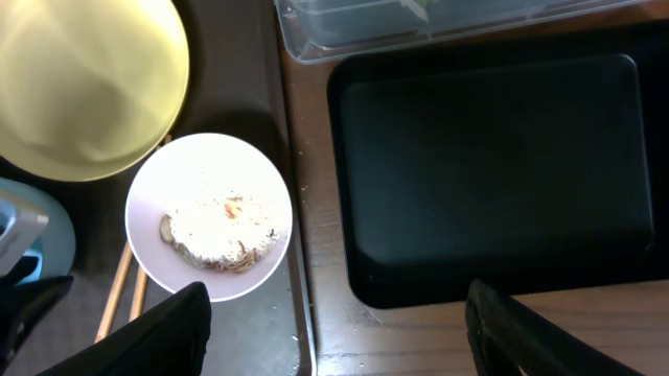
In the left-right direction, the black tray seen at (x=500, y=139) is displaced from the claw by 14.0 cm to the right.
The fingertips would draw level with the black tray seen at (x=500, y=139) after a forward move of 20.3 cm.
